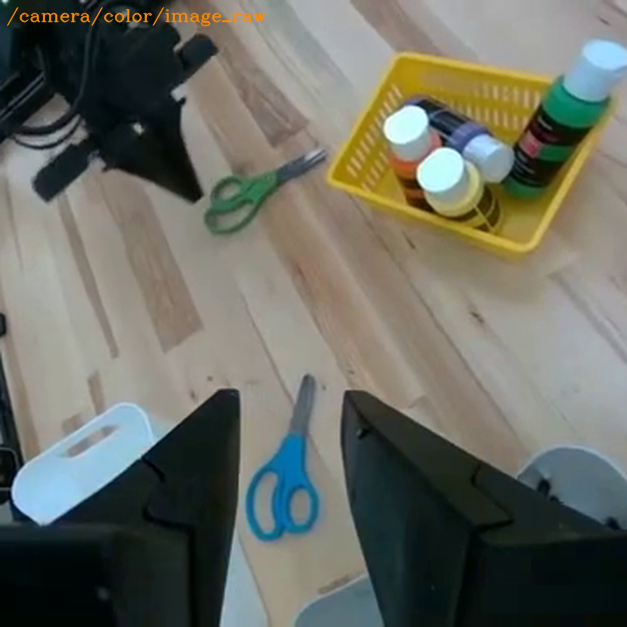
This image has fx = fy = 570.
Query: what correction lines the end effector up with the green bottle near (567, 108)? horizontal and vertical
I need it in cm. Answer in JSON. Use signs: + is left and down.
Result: {"left_cm": -18.0, "down_cm": -5.4}
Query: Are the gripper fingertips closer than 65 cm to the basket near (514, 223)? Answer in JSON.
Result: {"value": true}
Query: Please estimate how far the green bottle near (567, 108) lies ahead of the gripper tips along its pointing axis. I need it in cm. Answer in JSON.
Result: {"value_cm": 25.3}
